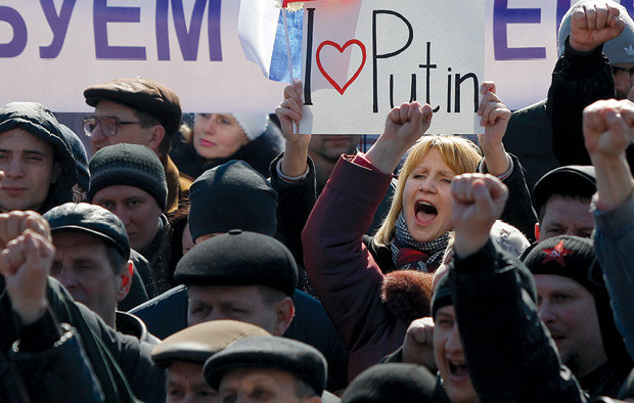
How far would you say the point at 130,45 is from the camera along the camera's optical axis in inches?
634

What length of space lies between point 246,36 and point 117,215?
199cm

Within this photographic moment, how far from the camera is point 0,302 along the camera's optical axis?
412 inches

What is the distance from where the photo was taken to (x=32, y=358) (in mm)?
8736

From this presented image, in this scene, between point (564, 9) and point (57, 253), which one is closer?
point (57, 253)

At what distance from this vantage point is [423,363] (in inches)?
407

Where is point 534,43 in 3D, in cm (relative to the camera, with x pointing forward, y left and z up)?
(1601, -96, 70)

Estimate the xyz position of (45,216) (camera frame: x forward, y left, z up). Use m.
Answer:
(11.67, 0.87, -0.05)

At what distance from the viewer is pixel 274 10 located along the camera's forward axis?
591 inches

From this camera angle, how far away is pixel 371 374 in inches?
370

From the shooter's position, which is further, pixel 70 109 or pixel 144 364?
pixel 70 109

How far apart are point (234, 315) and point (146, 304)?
37.1 inches

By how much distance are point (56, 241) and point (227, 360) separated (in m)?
1.98

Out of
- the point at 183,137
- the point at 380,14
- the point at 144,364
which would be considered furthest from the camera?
the point at 183,137

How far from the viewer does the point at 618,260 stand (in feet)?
29.7

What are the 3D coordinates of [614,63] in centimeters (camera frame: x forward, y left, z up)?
(1350, -111, 51)

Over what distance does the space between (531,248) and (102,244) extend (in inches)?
66.0

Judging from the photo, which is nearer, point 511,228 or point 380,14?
point 511,228

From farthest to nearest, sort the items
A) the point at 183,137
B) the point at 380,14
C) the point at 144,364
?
the point at 183,137
the point at 380,14
the point at 144,364

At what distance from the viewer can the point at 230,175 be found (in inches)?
499

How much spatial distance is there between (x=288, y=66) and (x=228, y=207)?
1.90 metres

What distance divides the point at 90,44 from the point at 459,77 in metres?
2.91

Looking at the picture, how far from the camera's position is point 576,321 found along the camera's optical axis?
984 cm
